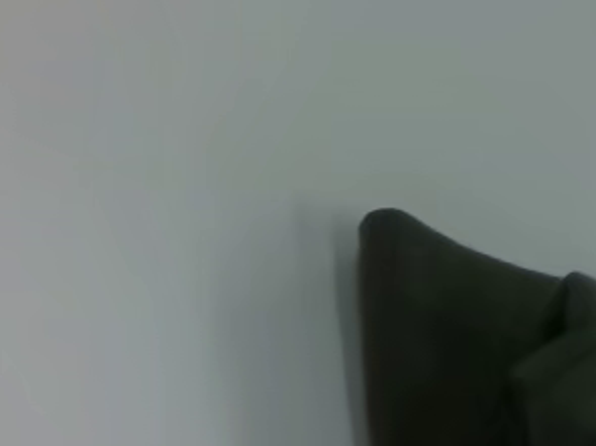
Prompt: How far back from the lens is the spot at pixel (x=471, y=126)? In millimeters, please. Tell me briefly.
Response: I'd say 317 mm.

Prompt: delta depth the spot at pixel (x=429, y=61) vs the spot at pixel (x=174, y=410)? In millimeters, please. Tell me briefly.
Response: Roughly 94 mm farther from the camera.

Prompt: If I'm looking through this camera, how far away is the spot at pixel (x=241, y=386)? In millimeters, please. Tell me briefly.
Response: Roughly 240 mm.

